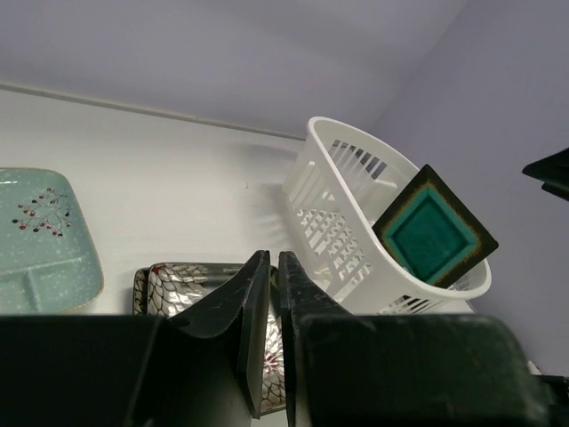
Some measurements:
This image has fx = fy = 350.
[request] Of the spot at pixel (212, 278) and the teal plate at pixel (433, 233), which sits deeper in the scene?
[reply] The teal plate at pixel (433, 233) is deeper.
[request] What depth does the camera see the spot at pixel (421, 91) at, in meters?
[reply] I'd say 0.934 m.
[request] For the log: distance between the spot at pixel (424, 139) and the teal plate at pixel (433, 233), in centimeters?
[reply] My estimate is 39.8 cm.
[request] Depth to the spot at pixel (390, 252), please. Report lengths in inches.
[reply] 28.3 in or so.
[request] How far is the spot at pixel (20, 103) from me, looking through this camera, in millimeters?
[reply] Depth: 547 mm.
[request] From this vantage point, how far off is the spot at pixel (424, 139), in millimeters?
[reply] 933 mm or so.
